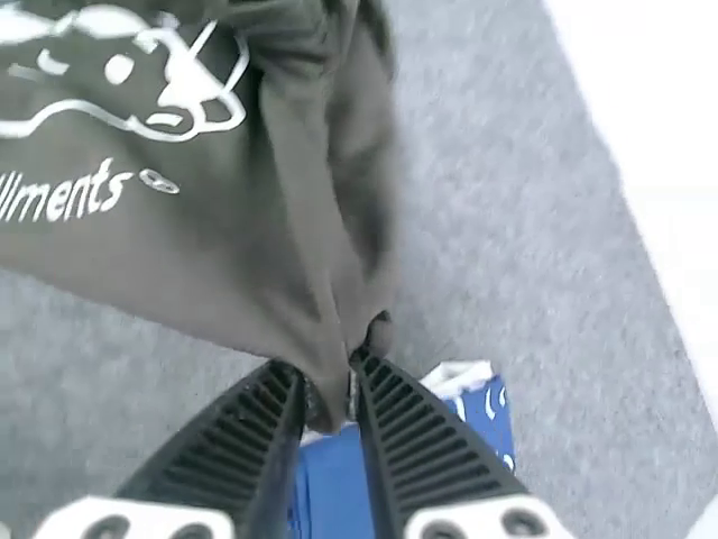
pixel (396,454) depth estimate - 9.4 centimetres
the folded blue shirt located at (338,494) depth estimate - 29.2 centimetres
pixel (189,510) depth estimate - 7.5 centimetres
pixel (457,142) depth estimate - 37.9 centimetres
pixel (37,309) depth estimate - 26.0 centimetres
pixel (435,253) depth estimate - 37.3 centimetres
